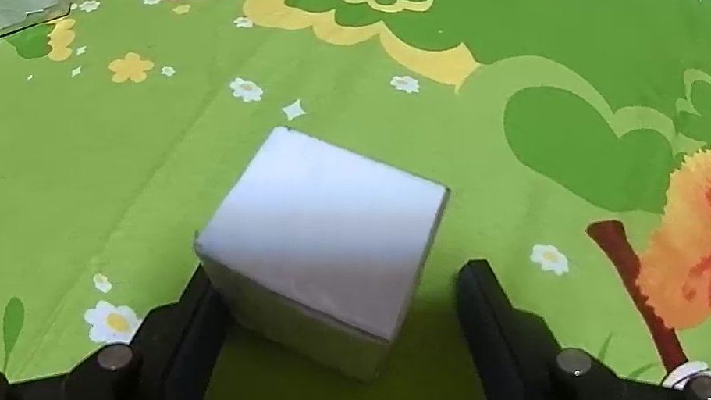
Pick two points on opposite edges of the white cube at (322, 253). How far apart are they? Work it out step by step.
Actual span ≈ 4.0 cm
Edges: (214, 213), (416, 288)
Apparent span = sqrt((416 - 214)^2 + (288 - 213)^2) = 215 px
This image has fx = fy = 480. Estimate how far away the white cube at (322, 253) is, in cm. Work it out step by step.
Depth = focal length * actual span / apparent span = 480 * 4.0 / 215 = 8.9 cm
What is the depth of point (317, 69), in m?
0.18
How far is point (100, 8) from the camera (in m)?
0.21
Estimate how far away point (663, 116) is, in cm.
16.6
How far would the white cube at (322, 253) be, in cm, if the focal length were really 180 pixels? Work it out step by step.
Depth = focal length * actual span / apparent span = 180 * 4.0 / 215 = 3.3 cm
